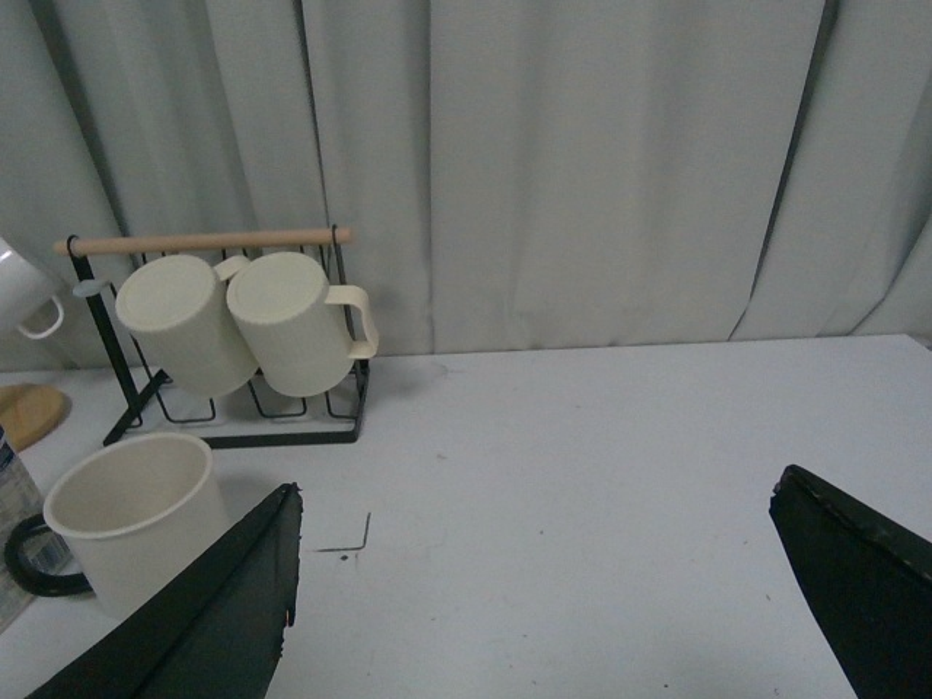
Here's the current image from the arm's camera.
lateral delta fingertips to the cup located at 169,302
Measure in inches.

For the cup located at 169,302: 9.1 in to the left.

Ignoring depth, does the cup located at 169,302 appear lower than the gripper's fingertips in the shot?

No.

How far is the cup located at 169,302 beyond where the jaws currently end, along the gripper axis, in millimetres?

315 mm or so.

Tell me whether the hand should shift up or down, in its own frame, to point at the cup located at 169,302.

For pointing at the cup located at 169,302, the required vertical shift in the gripper's own frame is down.

